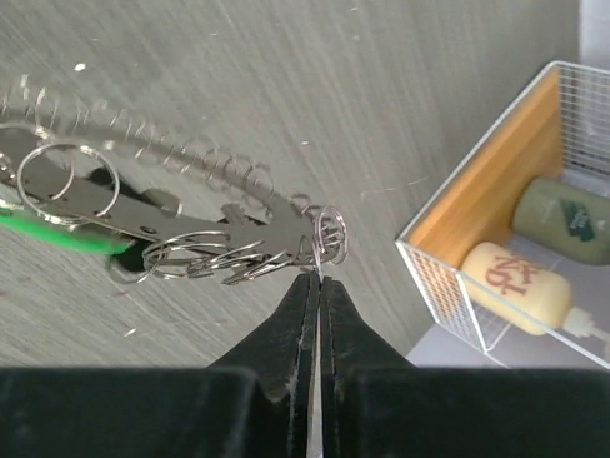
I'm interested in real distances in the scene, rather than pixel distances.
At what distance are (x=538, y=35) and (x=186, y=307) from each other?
1.575ft

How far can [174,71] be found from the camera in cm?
30.4

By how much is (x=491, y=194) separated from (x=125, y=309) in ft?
1.437

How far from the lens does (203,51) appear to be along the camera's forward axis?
31.0cm

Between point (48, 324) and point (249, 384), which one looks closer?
point (249, 384)

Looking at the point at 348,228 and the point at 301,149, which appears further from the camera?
the point at 348,228

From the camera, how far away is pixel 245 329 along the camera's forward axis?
43.2 centimetres

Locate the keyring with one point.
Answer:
[114,197]

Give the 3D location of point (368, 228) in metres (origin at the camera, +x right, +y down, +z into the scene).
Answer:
(0.063, -0.001, 0.484)

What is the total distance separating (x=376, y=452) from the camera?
0.031 meters

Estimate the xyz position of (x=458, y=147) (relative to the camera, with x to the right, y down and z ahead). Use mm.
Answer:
(167, -89, 526)

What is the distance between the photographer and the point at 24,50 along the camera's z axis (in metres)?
0.252

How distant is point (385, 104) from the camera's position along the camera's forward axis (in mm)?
431

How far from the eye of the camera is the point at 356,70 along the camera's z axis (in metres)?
0.395

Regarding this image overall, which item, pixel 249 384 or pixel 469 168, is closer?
pixel 249 384

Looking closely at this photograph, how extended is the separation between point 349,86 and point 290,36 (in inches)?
2.85

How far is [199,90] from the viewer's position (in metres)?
0.319

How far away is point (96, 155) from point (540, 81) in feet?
1.664
